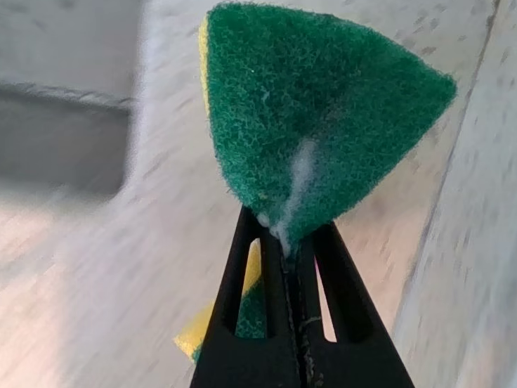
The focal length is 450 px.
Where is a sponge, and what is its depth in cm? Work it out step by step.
Location: (324, 100)
Endpoints: (212, 10), (381, 179)
Size in the image = √((381 − 212)² + (179 − 10)²) = 239 px
Physical size ≈ 5.3 cm
Distance = focal length × physical size ÷ size in the image = 450 × 5.3 ÷ 239 = 10.0 cm
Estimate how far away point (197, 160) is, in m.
0.149
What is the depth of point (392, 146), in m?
0.102
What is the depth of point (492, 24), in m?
0.134
